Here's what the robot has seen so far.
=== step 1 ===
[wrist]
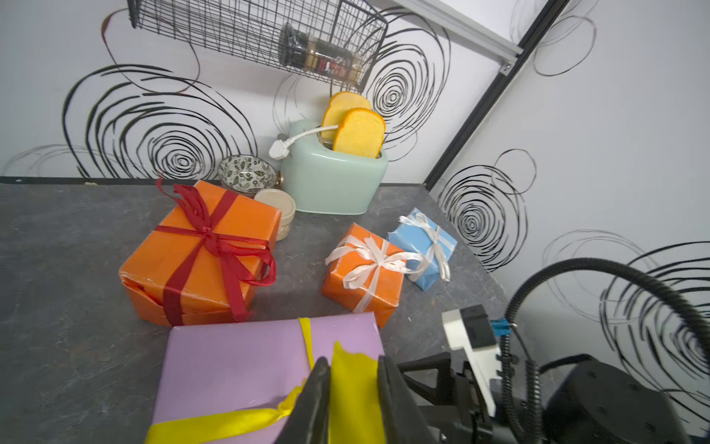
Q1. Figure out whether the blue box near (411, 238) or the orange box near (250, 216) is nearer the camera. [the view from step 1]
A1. The orange box

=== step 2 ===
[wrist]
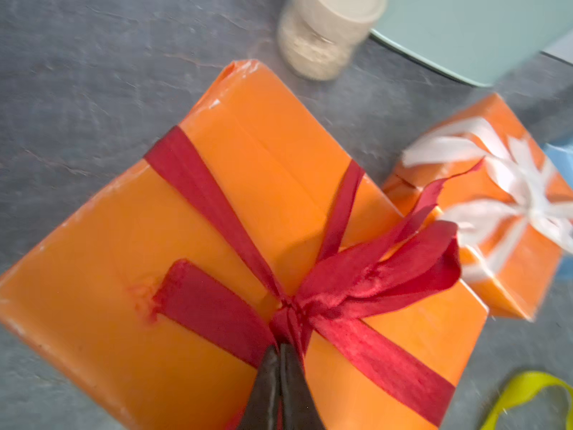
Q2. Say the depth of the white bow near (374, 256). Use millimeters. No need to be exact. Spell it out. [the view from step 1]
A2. Four hundred seventy millimetres

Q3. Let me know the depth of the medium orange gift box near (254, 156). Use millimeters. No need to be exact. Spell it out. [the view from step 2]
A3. One hundred nine millimetres

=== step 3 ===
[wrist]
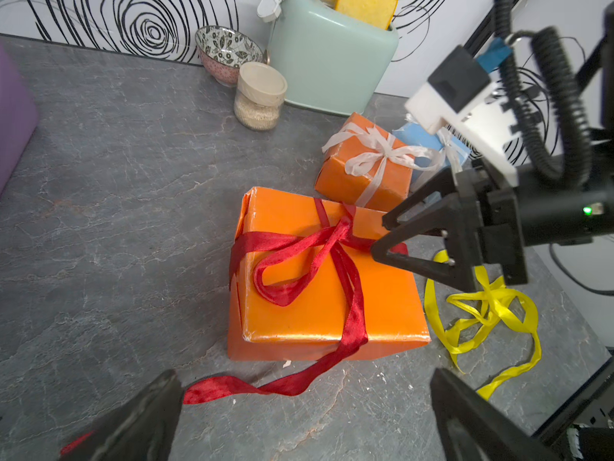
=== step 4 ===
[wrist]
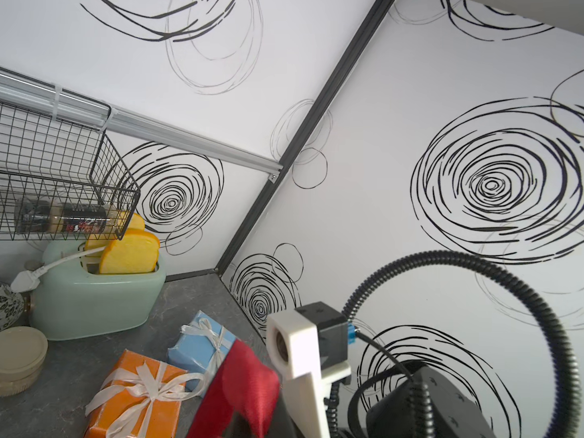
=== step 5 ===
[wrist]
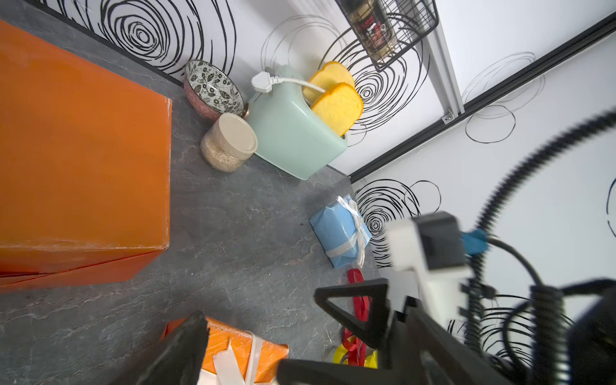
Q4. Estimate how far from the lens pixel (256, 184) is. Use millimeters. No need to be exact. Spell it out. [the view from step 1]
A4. Five hundred seventy-nine millimetres

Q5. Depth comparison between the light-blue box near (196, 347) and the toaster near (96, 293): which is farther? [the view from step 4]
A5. The light-blue box

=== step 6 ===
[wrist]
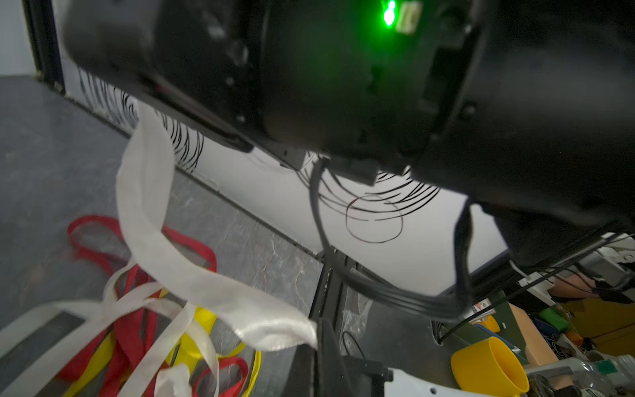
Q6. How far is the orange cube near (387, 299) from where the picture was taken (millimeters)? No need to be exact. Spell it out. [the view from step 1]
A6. Four hundred thirty-four millimetres

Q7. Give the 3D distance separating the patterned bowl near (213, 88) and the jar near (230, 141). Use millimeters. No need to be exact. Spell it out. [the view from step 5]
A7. One hundred eighty millimetres

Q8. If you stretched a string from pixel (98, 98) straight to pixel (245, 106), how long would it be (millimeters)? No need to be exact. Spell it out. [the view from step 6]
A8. Six hundred eighty-six millimetres

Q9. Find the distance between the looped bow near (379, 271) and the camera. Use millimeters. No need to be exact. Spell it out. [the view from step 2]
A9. One hundred eleven millimetres

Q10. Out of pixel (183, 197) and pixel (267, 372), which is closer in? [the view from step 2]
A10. Pixel (267, 372)

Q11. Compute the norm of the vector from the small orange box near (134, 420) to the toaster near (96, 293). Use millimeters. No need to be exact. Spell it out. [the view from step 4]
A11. Two hundred fourteen millimetres

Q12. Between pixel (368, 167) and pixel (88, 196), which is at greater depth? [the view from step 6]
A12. Pixel (88, 196)

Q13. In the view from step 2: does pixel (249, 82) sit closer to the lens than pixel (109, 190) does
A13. No

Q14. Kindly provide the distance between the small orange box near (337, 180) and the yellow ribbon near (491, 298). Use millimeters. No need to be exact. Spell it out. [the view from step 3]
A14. Three hundred twenty-five millimetres

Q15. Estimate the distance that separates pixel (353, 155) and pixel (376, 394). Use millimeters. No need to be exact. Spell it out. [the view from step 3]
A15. Three hundred four millimetres

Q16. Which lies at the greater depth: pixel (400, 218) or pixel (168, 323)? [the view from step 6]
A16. Pixel (400, 218)

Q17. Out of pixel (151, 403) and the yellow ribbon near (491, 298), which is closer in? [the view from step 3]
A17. Pixel (151, 403)

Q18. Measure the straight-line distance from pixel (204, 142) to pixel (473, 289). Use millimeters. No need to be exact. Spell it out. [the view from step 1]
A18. Seven hundred twenty-one millimetres

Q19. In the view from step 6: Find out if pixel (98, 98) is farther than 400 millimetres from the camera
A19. Yes

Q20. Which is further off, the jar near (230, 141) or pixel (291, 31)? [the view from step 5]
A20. Pixel (291, 31)

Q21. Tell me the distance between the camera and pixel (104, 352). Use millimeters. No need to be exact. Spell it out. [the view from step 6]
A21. Two hundred forty-one millimetres

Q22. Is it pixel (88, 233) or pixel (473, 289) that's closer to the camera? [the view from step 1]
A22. Pixel (88, 233)

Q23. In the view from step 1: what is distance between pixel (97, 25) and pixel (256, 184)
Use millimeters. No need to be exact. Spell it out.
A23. Three hundred twenty-two millimetres

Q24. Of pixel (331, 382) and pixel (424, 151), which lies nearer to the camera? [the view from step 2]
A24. Pixel (331, 382)

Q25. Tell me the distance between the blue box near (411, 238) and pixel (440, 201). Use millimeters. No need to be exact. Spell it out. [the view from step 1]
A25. Four hundred seventeen millimetres

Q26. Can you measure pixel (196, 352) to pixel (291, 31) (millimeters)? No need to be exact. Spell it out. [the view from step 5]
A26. Five hundred ten millimetres

